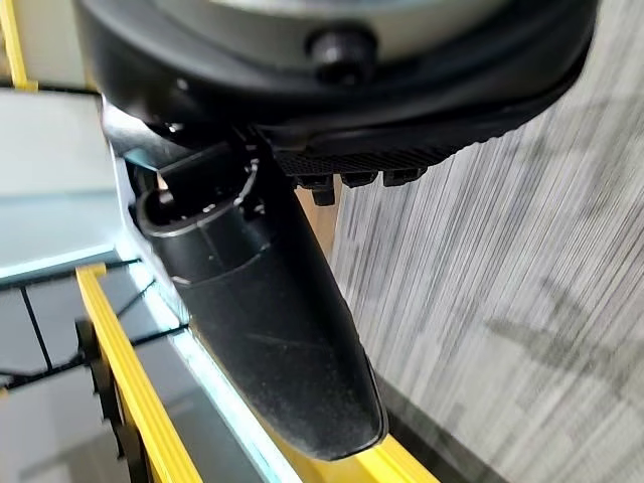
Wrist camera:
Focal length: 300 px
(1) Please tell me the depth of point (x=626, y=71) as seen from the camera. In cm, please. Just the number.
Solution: 43.7
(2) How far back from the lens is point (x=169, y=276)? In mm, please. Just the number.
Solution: 71
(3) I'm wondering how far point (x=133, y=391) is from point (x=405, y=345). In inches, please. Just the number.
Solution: 28.8
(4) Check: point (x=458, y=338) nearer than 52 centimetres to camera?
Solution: No.
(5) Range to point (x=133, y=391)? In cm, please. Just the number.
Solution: 76.0
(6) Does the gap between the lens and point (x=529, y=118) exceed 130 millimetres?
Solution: No.
